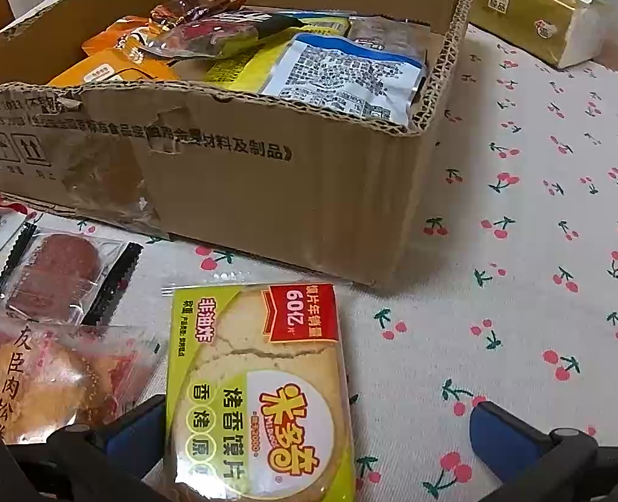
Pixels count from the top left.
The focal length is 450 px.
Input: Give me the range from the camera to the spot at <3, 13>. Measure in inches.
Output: 17.6
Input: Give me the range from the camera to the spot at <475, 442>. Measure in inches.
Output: 5.1
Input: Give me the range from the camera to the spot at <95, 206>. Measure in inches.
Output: 7.5
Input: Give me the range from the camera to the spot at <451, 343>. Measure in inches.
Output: 6.4
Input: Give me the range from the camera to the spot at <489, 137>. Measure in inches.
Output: 9.6
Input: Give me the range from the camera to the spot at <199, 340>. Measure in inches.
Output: 5.6
